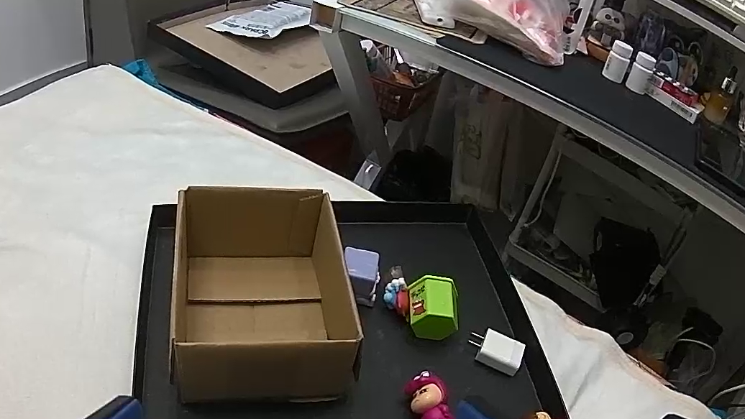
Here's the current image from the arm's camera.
Does the white charger need moving right or left to be centred horizontally in the frame?
Left.
As the camera sees it, how much left or right, up or down, and forward or back does the white charger at pixel [500, 352] need to travel to get to the magenta figurine at pixel [428, 394]? (Unit: millimeters)
Left: 88 mm, then down: 27 mm, then back: 54 mm.
To reach the green house-shaped block at pixel [432, 293] in this image, which way should the magenta figurine go vertically?
Up.
Would the green house-shaped block at pixel [432, 293] be narrow enough for fingers opened to 21 mm? Return a boolean.
False
